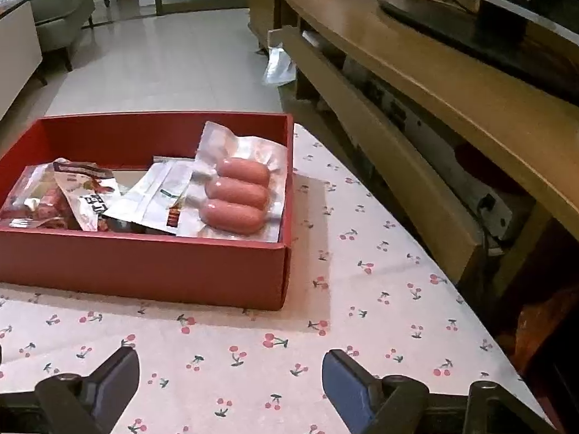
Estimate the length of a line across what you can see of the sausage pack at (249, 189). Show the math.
Real span ≈ 6.8 cm
Edges: (191, 177), (285, 198)
Apparent span = √((285 - 191)² + (198 - 177)²) = 96 px
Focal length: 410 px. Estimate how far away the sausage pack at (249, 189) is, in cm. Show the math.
Distance from the camera = focal length × real span / apparent span = 410 × 6.8 / 96 = 29.0 cm
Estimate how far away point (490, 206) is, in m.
0.324
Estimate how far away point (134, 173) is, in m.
0.439
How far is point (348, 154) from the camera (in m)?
0.747
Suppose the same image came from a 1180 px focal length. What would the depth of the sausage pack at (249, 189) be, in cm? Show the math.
Distance from the camera = focal length × real span / apparent span = 1180 × 6.8 / 96 = 83.6 cm
